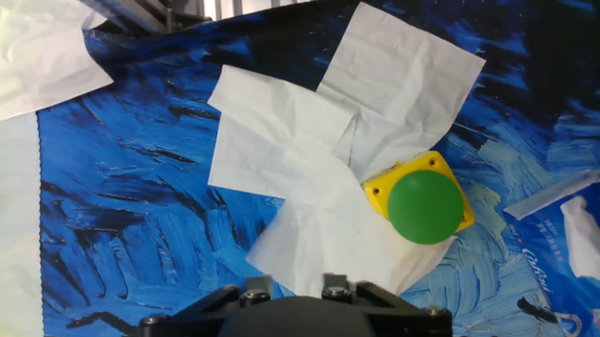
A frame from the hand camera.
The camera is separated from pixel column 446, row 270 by 0.42 m.
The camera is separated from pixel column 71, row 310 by 0.45 m.
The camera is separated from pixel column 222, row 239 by 0.44 m.
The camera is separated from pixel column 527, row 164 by 0.42 m.
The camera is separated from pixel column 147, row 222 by 0.45 m.
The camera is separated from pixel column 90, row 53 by 0.41 m.
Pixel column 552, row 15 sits 0.42 m from the camera.
